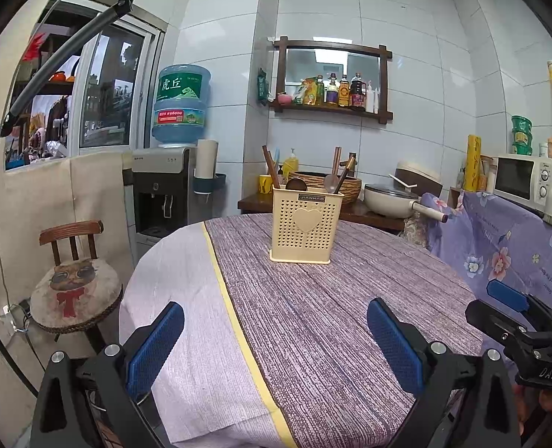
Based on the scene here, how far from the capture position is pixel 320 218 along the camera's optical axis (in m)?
0.45

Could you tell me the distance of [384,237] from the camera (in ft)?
2.26

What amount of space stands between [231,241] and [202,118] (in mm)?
710

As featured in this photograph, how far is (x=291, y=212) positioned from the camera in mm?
448

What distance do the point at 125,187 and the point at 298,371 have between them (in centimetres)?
107.7

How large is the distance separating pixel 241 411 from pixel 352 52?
5.568 feet

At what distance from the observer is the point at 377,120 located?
4.013 ft

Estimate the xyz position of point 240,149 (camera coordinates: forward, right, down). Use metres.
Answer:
(1.066, -0.174, -0.367)

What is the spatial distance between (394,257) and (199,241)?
504 mm

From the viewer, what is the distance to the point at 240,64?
93.7cm

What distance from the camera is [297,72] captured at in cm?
124.9

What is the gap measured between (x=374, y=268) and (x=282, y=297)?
245mm

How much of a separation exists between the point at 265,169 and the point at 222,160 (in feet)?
1.27

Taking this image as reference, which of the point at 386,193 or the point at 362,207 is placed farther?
the point at 362,207

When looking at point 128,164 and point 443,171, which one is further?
point 443,171

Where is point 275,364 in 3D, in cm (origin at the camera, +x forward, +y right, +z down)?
(21.9, -0.1, 15.6)

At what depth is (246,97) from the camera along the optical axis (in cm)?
98.6

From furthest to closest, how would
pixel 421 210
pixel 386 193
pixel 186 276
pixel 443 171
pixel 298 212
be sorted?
pixel 443 171, pixel 386 193, pixel 421 210, pixel 298 212, pixel 186 276

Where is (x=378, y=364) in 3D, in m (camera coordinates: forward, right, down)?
(0.215, 0.125, 0.168)

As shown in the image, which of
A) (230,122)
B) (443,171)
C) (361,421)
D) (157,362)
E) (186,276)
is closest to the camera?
(157,362)

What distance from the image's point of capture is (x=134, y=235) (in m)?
0.99

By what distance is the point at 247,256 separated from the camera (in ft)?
1.59

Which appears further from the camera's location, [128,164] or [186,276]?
[128,164]
